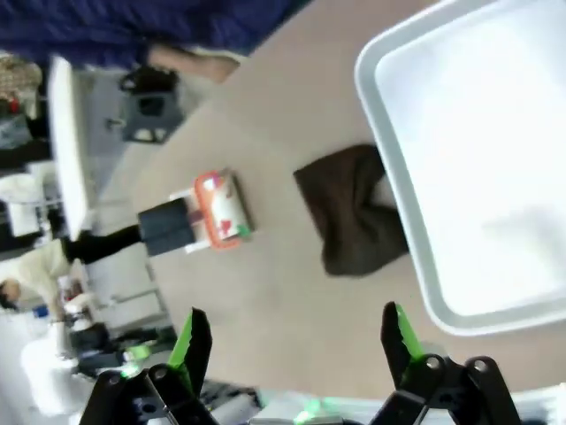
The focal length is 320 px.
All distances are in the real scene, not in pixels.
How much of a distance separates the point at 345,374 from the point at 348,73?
0.45 meters

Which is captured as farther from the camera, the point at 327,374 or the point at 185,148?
the point at 185,148

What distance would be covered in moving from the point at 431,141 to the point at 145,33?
1.536 feet

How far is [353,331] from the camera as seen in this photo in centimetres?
45.4

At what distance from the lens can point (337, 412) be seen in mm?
698

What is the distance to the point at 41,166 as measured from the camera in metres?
3.60

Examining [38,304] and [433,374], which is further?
[38,304]

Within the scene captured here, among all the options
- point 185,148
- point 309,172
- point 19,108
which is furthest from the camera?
point 19,108

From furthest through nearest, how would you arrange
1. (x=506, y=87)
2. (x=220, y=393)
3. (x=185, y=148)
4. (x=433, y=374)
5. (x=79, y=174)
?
(x=220, y=393) > (x=79, y=174) > (x=185, y=148) > (x=506, y=87) > (x=433, y=374)

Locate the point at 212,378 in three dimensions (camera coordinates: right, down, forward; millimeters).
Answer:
(-191, 434, 792)

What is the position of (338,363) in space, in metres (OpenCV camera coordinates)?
(0.091, 0.235, 0.486)

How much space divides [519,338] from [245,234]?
1.430ft

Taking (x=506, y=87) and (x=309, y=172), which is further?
(x=309, y=172)

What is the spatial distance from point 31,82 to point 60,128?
13.833 feet

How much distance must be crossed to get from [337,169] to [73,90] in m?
1.76

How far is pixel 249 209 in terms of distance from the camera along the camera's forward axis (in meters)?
0.56

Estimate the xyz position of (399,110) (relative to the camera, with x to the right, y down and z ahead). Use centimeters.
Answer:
(13.7, -12.8, 34.6)

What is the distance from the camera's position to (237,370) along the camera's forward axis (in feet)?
2.28

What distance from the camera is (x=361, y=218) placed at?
1.323 feet

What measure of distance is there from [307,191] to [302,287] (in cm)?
15.6

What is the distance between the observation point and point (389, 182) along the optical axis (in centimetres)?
37.6

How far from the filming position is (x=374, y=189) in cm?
39.1

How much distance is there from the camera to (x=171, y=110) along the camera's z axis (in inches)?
83.96
